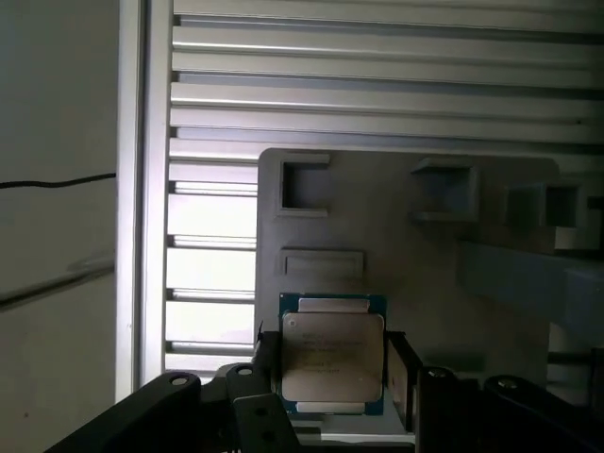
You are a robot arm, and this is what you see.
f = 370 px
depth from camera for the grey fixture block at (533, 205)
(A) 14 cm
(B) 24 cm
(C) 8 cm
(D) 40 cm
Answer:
(B)
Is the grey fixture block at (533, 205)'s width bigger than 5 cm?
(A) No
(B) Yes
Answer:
(A)
